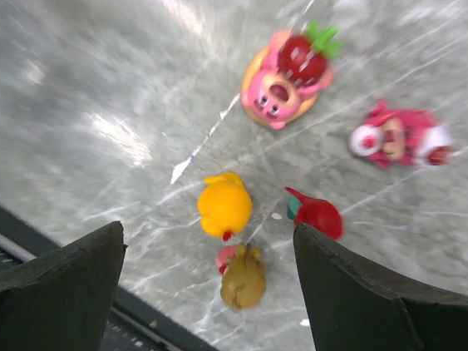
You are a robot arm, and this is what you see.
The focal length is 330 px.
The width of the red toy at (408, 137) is 34 millimeters.
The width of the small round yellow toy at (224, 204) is 36 millimeters.
